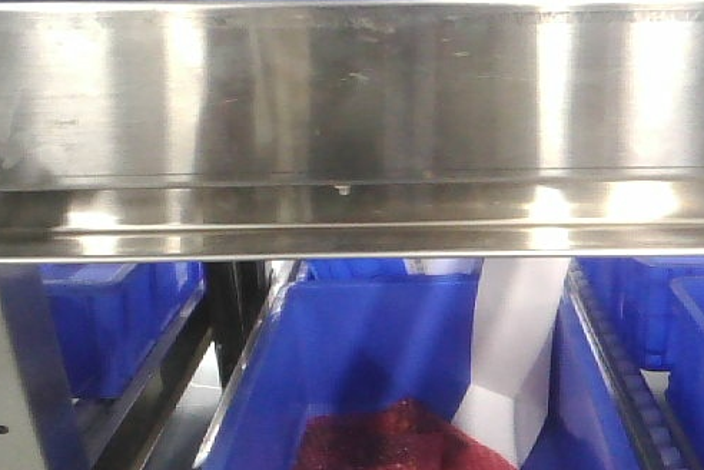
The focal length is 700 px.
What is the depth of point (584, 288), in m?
1.242
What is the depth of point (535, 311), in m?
0.827
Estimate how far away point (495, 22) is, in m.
0.251
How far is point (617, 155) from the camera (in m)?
0.262
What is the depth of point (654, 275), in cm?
95.2
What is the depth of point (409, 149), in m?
0.263
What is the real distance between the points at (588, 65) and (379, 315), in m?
0.684
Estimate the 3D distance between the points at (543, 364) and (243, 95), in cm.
66.9
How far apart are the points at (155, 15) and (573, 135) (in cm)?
15.7
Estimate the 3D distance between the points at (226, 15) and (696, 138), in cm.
17.7
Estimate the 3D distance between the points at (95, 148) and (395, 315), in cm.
66.1
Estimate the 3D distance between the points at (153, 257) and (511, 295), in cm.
62.3
